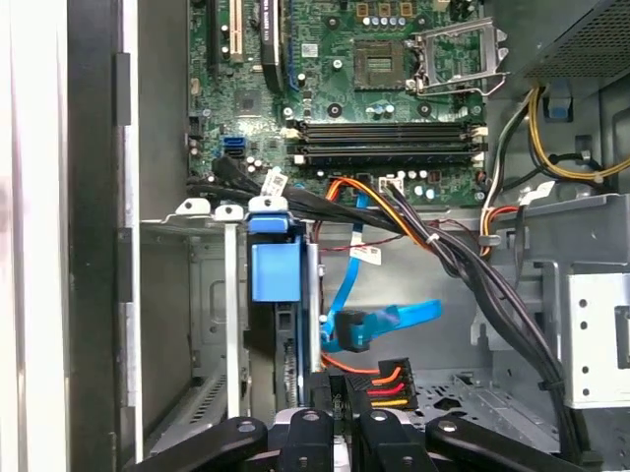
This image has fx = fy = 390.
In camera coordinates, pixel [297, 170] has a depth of 318 millimeters.
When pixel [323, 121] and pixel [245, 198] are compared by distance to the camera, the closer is pixel [245, 198].
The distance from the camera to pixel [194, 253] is 329 millimeters.
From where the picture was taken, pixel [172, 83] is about 275 millimeters away.
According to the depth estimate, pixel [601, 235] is 198 millimeters from the camera.
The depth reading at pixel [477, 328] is 278 millimeters.
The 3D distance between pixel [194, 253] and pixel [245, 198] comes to 95 millimeters.
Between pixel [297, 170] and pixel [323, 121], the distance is 46 millimeters.
